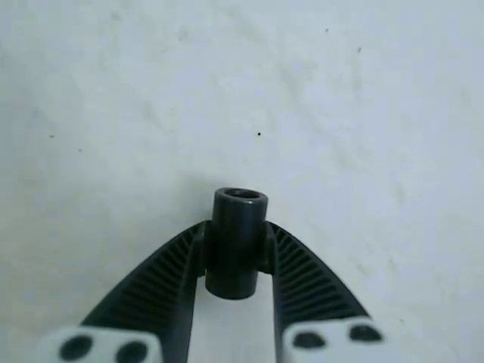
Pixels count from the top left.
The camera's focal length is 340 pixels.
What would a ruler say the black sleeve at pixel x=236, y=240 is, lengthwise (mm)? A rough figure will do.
38
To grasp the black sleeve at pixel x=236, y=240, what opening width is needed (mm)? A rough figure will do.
24
